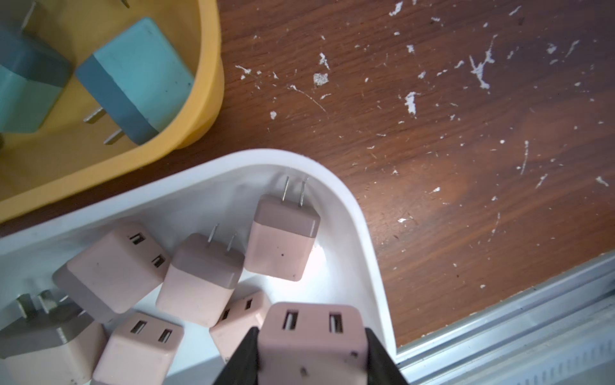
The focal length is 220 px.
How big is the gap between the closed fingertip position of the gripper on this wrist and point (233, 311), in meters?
0.073

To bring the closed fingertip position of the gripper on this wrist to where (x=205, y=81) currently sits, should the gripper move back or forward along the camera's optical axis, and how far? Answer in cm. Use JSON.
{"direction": "back", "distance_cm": 2.1}

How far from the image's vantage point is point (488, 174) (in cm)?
18.1

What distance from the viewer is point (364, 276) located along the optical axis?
0.110m

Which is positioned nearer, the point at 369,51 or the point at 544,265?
the point at 369,51

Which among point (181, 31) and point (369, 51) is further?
point (369, 51)

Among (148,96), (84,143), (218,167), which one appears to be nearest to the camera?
(218,167)

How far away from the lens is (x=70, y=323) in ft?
0.411

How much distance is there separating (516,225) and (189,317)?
0.904 feet

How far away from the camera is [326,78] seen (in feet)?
0.473

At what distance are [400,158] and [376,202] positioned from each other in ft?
0.120

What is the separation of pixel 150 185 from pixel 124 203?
0.038ft

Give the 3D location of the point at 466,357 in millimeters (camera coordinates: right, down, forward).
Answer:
(160, 139, 216)

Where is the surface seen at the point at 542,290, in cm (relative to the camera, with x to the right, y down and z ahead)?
(24.1, 7.7, 22.0)

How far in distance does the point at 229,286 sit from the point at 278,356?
70 mm

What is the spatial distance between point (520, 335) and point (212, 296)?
0.310 metres

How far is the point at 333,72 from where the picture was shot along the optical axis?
14.4 cm

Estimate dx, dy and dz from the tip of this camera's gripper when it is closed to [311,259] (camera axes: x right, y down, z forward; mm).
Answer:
(3, -13, 72)

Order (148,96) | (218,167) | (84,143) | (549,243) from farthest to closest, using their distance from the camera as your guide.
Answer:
(549,243), (84,143), (148,96), (218,167)

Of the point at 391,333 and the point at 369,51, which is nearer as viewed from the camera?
the point at 391,333

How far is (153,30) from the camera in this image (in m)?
0.101

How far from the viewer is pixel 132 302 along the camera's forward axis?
0.125 meters

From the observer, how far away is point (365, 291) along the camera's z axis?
11.8 cm

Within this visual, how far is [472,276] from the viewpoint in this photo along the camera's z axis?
7.94 inches

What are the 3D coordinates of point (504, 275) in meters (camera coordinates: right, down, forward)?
(0.190, 0.059, 0.208)

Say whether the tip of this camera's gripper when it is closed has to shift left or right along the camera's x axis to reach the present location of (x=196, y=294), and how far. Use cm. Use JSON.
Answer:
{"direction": "left", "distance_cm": 6.5}

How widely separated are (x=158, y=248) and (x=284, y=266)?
84 millimetres
